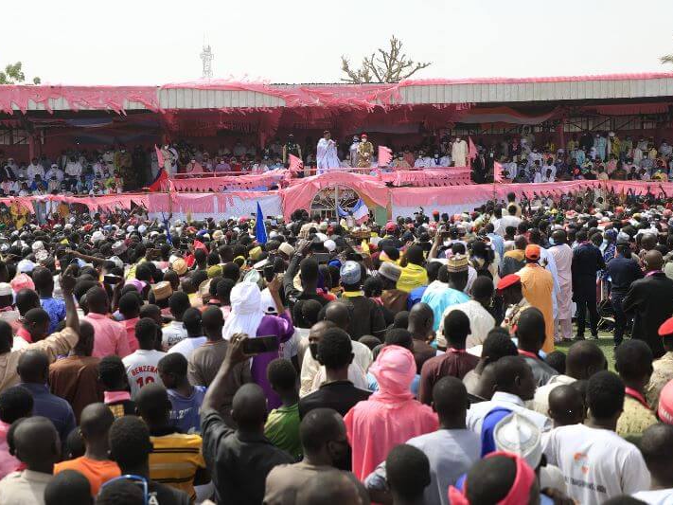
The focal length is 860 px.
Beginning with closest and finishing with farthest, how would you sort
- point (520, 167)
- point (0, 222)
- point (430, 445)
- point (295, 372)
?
point (430, 445), point (295, 372), point (0, 222), point (520, 167)

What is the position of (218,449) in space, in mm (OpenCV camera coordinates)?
(-547, 910, 3965)

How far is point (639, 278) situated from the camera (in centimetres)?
1001

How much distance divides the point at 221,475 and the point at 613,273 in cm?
727

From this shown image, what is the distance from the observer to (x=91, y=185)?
92.8 ft

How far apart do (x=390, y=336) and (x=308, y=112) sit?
2451 cm

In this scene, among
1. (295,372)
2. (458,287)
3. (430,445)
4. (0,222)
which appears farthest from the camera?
(0,222)

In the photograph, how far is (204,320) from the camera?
5.68 metres

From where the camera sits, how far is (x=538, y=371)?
521 centimetres

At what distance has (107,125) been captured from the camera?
100 ft

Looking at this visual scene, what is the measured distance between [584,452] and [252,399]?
153 cm

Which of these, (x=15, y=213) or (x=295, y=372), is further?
(x=15, y=213)

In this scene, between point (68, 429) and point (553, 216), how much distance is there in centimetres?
1395

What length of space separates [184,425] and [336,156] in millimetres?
22046

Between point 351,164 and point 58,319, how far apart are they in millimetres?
21335

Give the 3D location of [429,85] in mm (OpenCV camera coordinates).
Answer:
(3106, -5579, 28846)

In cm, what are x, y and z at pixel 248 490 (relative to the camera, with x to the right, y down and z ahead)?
(-40, 108, 389)

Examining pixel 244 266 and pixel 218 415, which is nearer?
pixel 218 415

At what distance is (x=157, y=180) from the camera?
1067 inches

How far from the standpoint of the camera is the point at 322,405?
4566mm

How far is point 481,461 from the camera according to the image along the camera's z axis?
116 inches

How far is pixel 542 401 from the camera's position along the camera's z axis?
15.7 ft

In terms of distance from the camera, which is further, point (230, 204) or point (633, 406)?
point (230, 204)
